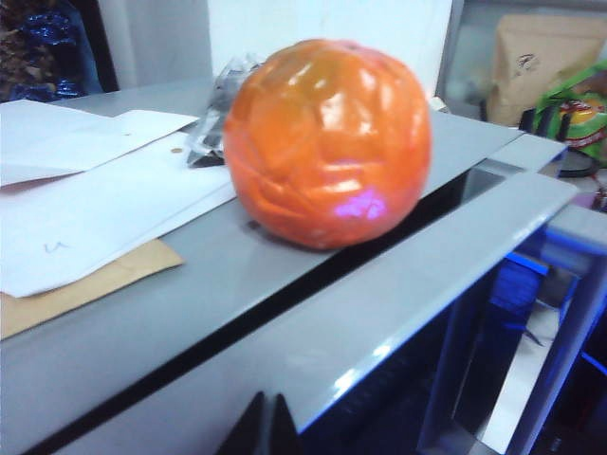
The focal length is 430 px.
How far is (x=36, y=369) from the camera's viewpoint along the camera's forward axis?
0.116 metres

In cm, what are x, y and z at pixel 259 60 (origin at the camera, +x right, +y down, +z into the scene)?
(-5.0, -16.0, 41.1)

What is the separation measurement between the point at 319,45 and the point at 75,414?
130 mm

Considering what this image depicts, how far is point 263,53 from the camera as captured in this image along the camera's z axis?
1.889 feet

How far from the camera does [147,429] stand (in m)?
0.089

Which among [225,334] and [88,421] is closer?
[88,421]

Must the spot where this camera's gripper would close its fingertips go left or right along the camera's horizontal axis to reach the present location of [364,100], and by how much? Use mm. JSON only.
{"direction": "right", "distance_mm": 25}

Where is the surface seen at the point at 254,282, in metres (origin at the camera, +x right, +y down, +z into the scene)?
(-0.021, 0.020, 0.155)

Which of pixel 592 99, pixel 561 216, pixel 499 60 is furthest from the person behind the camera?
pixel 499 60

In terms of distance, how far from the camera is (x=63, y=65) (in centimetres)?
45.3

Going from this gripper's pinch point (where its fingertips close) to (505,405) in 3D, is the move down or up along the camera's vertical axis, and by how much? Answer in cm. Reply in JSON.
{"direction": "down", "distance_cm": 13.8}

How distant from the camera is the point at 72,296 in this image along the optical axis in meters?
0.139

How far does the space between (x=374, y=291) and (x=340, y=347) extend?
3.0 centimetres

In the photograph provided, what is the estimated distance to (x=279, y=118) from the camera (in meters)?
0.136

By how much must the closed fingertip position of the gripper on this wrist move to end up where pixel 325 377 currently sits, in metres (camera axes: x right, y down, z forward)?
(0.013, -0.001, 0.011)

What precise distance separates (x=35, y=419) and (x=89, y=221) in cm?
9.2

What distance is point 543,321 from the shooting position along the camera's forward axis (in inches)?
21.11

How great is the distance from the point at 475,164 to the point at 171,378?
221mm

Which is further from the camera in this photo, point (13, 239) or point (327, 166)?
point (13, 239)

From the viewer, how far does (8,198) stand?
0.189 m

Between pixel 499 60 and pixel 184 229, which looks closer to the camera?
pixel 184 229

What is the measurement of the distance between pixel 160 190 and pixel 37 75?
337 mm

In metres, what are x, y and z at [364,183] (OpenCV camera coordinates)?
(0.017, -0.015, 0.139)

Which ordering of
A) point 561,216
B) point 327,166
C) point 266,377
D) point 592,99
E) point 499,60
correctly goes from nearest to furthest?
point 266,377
point 327,166
point 561,216
point 592,99
point 499,60

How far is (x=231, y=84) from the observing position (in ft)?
1.142

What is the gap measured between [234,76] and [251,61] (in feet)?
0.145

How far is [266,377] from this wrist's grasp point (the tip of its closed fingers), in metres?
0.009
